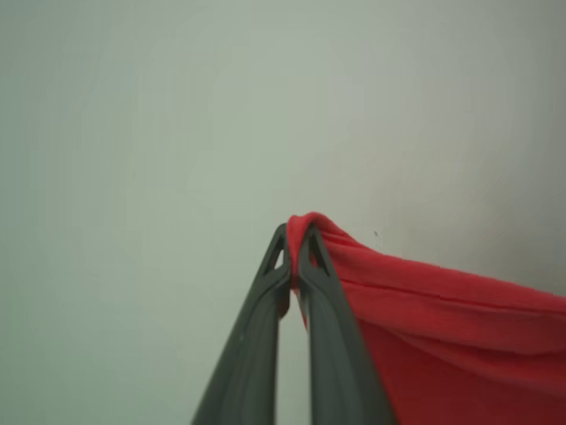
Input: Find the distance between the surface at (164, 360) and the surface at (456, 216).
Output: That's roughly 47.0 centimeters.
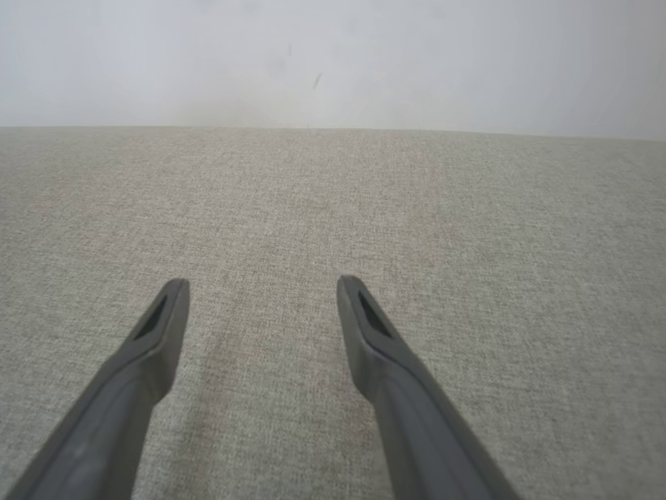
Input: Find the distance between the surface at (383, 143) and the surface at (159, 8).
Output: That's roughly 34.9 centimeters.
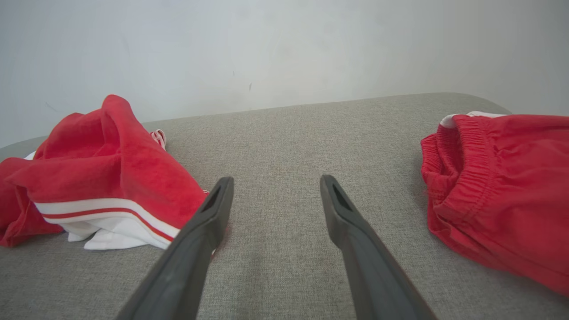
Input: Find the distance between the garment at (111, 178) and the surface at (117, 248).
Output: That's roughly 6.1 centimeters.
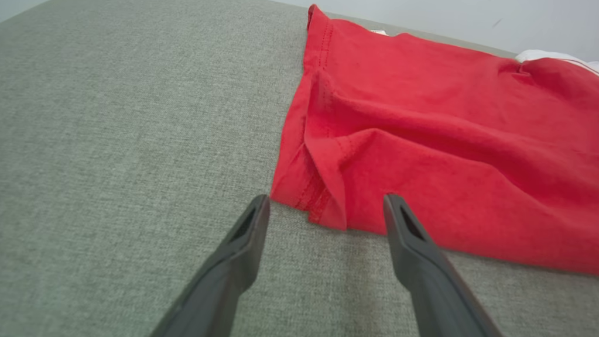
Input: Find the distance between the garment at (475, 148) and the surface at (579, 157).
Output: That's roughly 9.0 centimeters.
